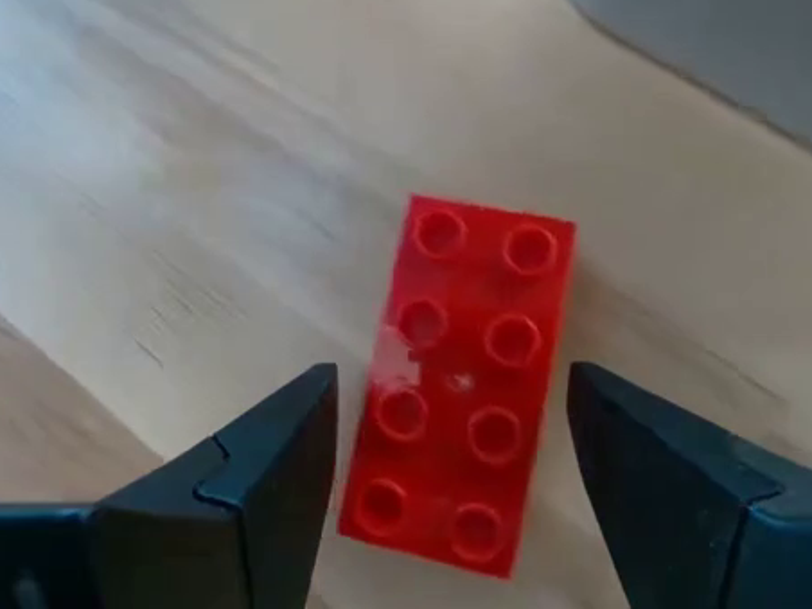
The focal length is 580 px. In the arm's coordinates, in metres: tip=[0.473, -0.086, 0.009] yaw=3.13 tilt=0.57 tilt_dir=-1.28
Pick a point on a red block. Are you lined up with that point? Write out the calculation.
Red block: at (460, 388)
Where the gripper would land: (462, 387)
Error right in the picture ≈ 0.000 m
Error up in the picture ≈ 0.000 m
Picture right, in the arm's axes = (cos(yaw), sin(yaw)) = (cos(3.13), sin(3.13)) = (-1.000, 0.012)
Picture up, in the arm's axes = (-sin(yaw), cos(yaw)) = (-0.012, -1.000)
Move = error right · picture right + error up · picture up = 0.000 · (-1.000, 0.012) + 0.000 · (-0.012, -1.000) = (0.000, 0.000) m
Target = tip + move = (0.473, -0.086) + (0.000, 0.000) = (0.473, -0.086) m
Distance to move = √(0.000² + 0.000²) = 0.000 m
Lined up (within 0.02 m)? 0.000 < 0.02, so yes
